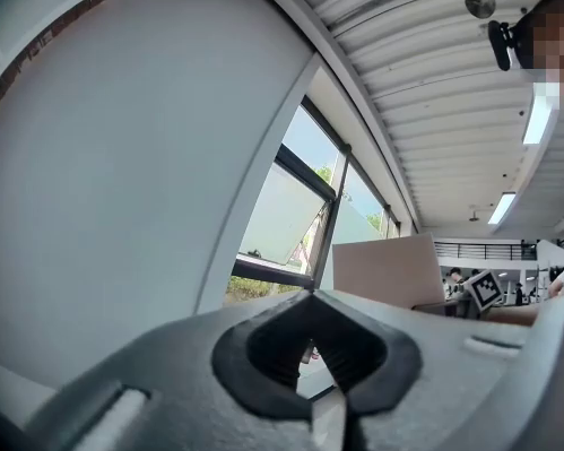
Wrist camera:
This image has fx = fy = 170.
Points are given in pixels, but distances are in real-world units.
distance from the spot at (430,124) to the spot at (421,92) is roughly 44.5 centimetres
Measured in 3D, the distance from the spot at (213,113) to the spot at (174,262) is 59.9 centimetres.
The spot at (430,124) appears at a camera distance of 122.6 centimetres.
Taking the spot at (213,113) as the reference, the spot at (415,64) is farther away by 15.7 centimetres.
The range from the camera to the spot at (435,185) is 208.4 centimetres.
